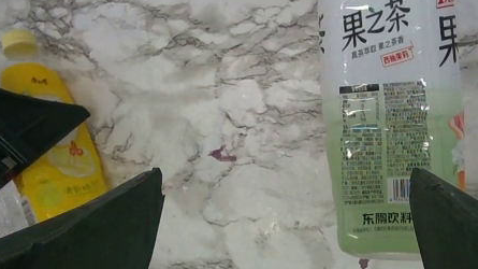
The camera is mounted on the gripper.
### Scanning the photo from top to bottom, which of the yellow cap located at <19, 42> or the yellow bottle located at <64, 179> would you reach first?
[a] the yellow cap
[b] the yellow bottle
[a] the yellow cap

### If you push the yellow cap located at <19, 42> sideways from its right side, as seen from the camera, does it move toward the gripper or away from the gripper?
[a] away from the gripper
[b] toward the gripper
[a] away from the gripper

### Which side of the frame, left or right, is free of the yellow bottle located at <64, 179>?
[a] left
[b] right
[b] right

